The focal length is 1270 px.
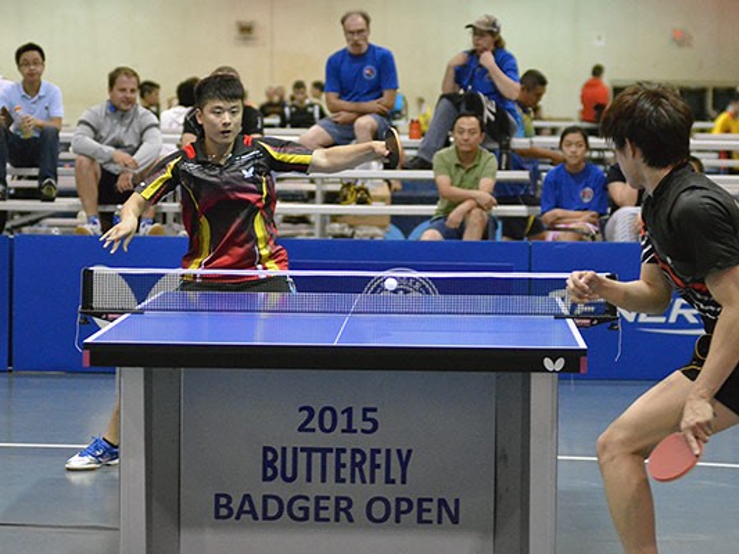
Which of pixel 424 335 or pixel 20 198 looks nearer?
pixel 424 335

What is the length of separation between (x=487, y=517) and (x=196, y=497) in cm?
101

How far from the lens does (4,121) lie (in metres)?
9.39

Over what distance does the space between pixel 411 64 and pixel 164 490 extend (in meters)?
17.7

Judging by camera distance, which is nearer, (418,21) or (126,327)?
(126,327)

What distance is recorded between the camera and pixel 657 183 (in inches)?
139

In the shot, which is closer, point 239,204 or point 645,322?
point 239,204

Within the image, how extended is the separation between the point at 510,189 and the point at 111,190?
9.52 ft

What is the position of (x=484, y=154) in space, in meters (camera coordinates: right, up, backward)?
(0.78, 0.84, -8.64)

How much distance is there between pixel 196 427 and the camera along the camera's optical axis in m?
4.37

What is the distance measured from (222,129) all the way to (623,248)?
374 centimetres

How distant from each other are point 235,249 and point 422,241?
2830 millimetres

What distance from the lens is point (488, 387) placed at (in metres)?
4.32

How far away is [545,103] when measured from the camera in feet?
70.6

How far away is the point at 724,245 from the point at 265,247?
2626mm

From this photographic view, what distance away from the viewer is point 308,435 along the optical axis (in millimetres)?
4324

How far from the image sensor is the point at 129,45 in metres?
21.1

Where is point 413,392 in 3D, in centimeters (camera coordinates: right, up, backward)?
(15, -39, -432)

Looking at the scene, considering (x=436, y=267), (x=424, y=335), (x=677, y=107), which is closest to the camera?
(x=677, y=107)

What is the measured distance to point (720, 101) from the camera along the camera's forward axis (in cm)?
2136

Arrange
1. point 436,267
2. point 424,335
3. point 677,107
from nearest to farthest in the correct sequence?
1. point 677,107
2. point 424,335
3. point 436,267

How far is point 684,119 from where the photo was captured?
3479 mm

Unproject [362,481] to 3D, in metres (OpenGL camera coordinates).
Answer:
(-0.02, -0.70, -4.33)
